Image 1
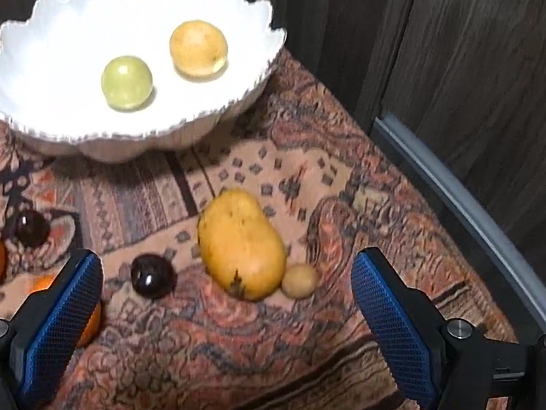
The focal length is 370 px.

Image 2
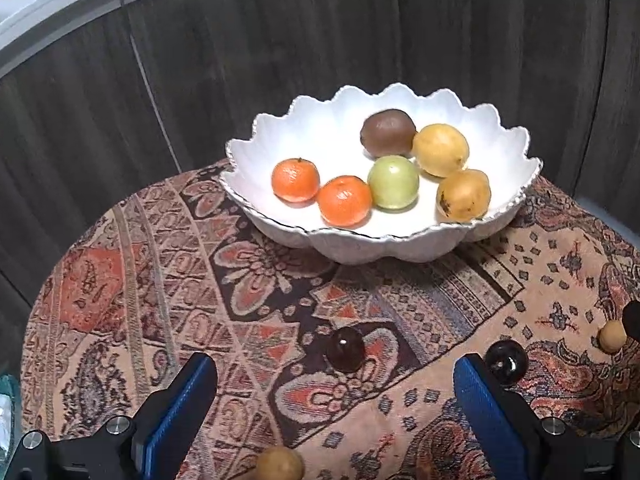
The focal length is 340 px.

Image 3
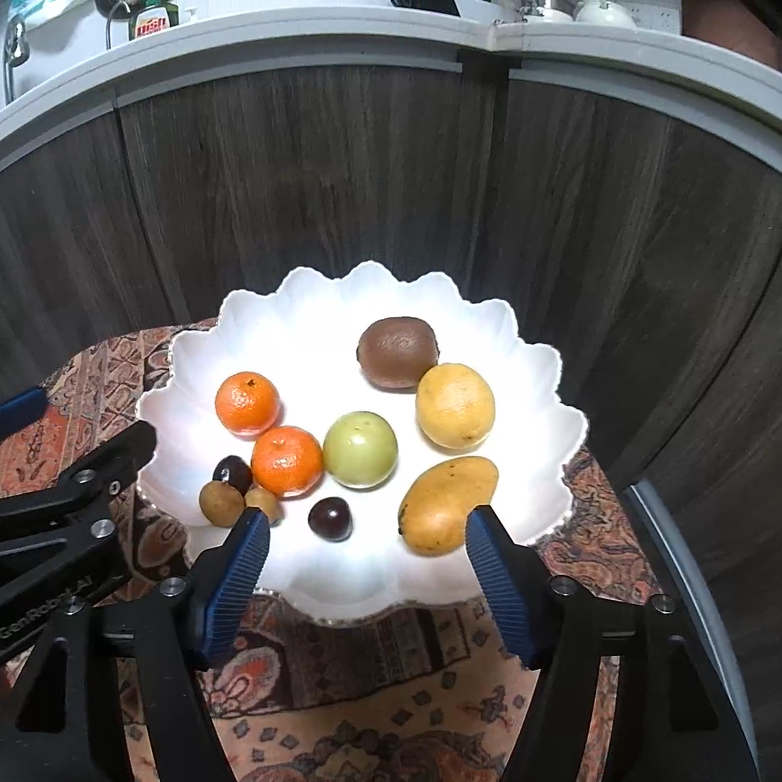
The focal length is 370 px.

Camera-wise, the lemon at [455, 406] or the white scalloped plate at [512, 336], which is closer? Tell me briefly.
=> Closer: the lemon
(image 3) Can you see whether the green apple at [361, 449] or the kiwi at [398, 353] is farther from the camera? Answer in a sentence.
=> The kiwi is further away.
